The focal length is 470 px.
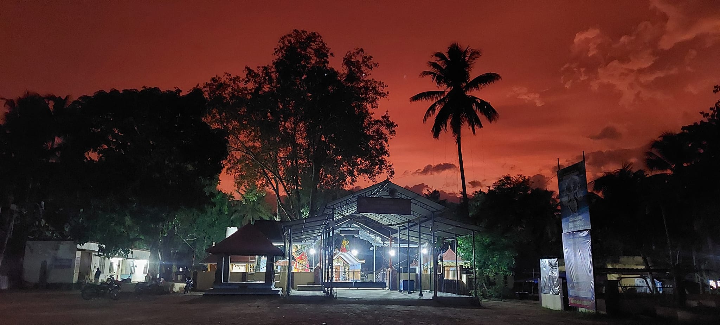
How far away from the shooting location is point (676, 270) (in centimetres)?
1702

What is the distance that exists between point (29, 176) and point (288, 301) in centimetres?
1757

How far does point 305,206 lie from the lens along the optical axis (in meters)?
40.7

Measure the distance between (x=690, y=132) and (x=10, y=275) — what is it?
123ft

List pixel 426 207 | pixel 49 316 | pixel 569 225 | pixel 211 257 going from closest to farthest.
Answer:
pixel 49 316 < pixel 569 225 < pixel 426 207 < pixel 211 257

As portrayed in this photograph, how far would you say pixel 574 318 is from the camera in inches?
566

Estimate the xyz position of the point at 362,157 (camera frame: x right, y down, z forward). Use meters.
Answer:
(0.14, -0.29, 29.48)

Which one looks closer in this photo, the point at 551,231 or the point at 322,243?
the point at 322,243

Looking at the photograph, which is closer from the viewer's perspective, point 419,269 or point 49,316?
point 49,316

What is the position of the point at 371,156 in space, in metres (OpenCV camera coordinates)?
(0.69, -0.37, 29.45)

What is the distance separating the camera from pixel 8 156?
26.0 metres

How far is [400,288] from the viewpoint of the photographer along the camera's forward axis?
2262 centimetres

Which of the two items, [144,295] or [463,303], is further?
[144,295]

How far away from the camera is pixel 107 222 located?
98.2 feet

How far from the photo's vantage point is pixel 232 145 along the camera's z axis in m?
29.5

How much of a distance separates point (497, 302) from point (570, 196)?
25.7ft

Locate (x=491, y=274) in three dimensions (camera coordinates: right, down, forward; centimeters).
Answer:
(721, 616, 2584)

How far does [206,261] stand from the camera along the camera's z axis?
2748 cm

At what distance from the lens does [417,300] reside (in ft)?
58.3

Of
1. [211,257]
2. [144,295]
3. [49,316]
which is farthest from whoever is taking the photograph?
[211,257]

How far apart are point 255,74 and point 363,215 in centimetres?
1191

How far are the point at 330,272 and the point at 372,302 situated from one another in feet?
6.68

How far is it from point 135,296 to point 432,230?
1426 centimetres
